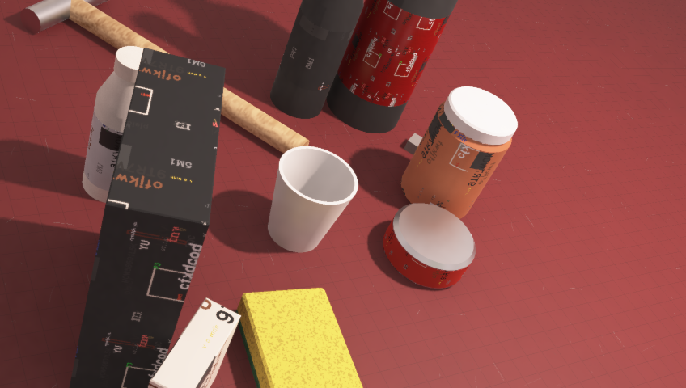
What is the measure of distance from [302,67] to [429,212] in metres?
0.203

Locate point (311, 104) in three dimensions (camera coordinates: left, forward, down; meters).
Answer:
(0.034, 0.856, -0.096)

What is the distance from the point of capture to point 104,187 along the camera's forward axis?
0.674m

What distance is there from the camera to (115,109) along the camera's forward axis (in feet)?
2.041

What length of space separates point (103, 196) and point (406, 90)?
0.348 metres

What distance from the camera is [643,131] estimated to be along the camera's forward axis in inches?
43.72

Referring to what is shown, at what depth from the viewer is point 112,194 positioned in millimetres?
435

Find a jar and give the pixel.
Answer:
[459, 150]

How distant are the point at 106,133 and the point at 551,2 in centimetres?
91.6

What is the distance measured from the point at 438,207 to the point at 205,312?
312 mm

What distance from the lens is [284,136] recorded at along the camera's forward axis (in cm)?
79.7

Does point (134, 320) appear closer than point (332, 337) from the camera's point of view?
Yes

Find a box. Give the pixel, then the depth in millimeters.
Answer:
[151,221], 440 millimeters

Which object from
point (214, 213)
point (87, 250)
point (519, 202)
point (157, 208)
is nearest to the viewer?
point (157, 208)

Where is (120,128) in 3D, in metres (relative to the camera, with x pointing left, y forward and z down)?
(0.177, 0.631, -0.052)

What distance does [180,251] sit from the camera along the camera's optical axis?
0.457m

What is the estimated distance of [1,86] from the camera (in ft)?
2.445

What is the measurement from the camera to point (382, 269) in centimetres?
74.2

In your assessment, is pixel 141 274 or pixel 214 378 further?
pixel 214 378
